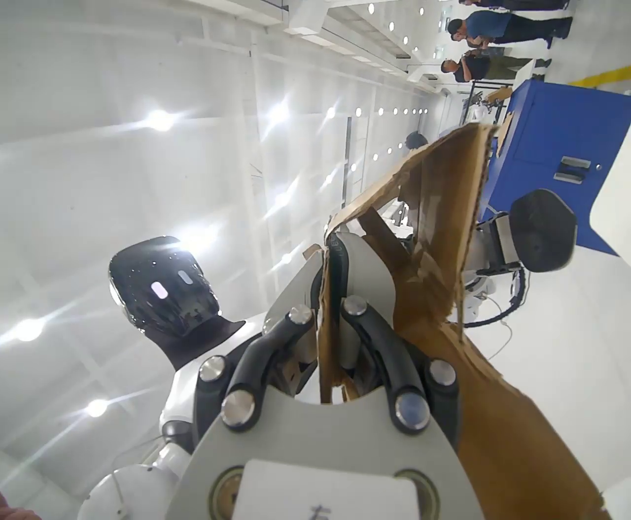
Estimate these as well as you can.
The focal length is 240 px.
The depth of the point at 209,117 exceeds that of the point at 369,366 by 3.43 metres.
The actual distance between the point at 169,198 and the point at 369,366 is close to 4.05 metres.
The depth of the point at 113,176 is 2.79 metres.
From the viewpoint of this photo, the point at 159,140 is 3.09 metres away.
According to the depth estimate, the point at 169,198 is 3.34 metres from the camera.
